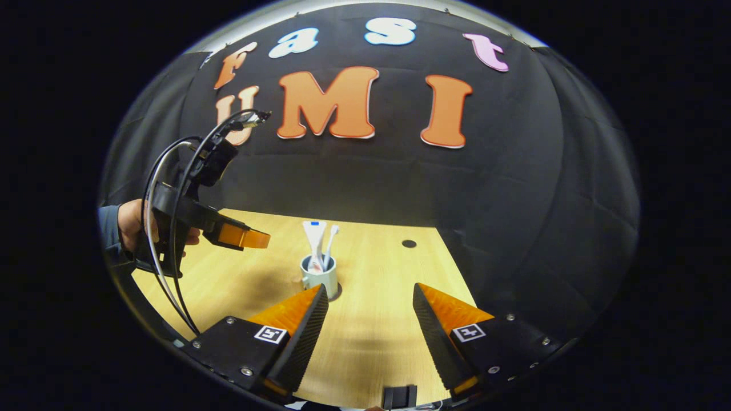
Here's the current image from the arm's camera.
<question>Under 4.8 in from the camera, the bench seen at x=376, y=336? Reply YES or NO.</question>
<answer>NO.</answer>
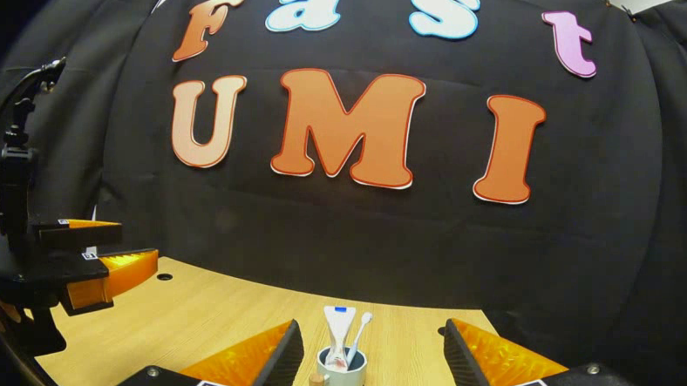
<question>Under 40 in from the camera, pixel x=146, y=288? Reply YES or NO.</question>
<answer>YES.</answer>
